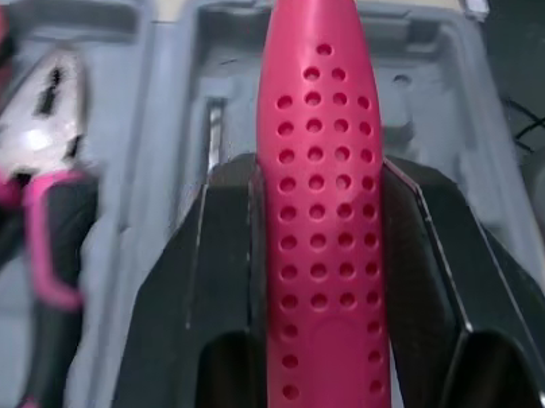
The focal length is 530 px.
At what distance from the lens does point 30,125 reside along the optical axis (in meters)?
0.181

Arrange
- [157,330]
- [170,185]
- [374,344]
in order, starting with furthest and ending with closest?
[170,185]
[374,344]
[157,330]

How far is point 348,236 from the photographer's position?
0.083 metres

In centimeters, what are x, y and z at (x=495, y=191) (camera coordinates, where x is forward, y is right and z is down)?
(18.2, 7.8, -0.4)

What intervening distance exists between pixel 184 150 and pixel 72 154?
37 millimetres

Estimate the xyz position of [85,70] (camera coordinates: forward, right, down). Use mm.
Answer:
(196, -68, -49)

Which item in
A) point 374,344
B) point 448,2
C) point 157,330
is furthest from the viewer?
point 448,2

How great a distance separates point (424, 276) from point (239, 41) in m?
0.167

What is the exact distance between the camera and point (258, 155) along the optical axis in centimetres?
8.8

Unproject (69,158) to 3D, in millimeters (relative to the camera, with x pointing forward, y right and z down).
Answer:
(180, -68, -15)

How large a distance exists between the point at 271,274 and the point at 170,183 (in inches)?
4.03

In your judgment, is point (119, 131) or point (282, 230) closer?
point (282, 230)

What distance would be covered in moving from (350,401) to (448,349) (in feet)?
0.092

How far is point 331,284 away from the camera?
82mm

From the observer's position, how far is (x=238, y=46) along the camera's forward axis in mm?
211

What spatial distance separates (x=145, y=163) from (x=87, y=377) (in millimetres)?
70

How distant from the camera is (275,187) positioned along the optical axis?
3.35 inches

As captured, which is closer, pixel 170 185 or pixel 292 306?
pixel 292 306

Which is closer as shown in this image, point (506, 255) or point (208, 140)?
point (506, 255)

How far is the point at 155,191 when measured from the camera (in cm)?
17.5

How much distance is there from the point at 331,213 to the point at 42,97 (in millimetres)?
142

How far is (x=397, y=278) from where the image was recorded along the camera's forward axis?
7.5 centimetres

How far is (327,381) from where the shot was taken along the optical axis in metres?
0.081
